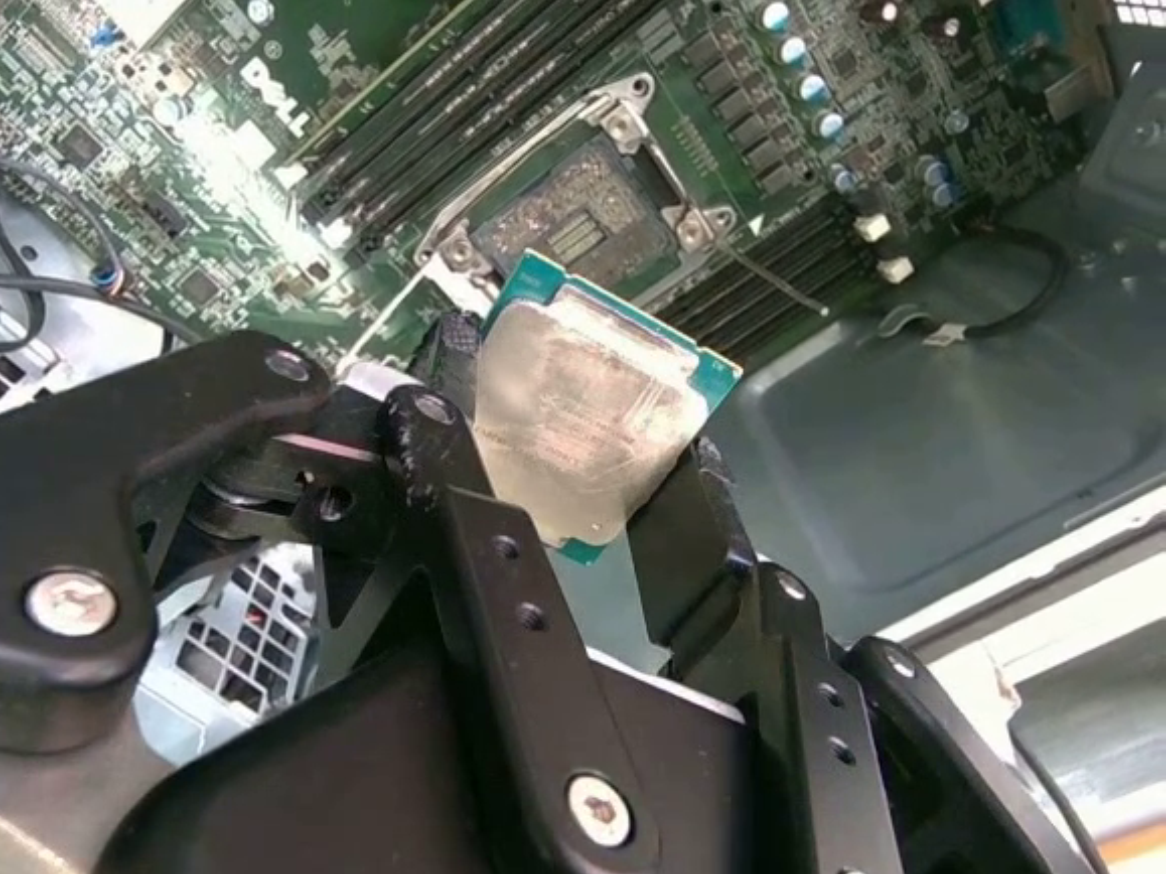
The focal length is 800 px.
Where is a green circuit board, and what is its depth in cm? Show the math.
Location: (192, 109)
Edge pixels: (59, 174), (1058, 174)
Apparent size = 1058 - 59 = 999 px
Actual size ≈ 35.4 cm
Depth = focal length × actual size / apparent size = 800 × 35.4 / 999 = 28.3 cm
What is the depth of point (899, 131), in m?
0.276
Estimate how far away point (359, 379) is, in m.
0.120
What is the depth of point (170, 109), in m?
0.263
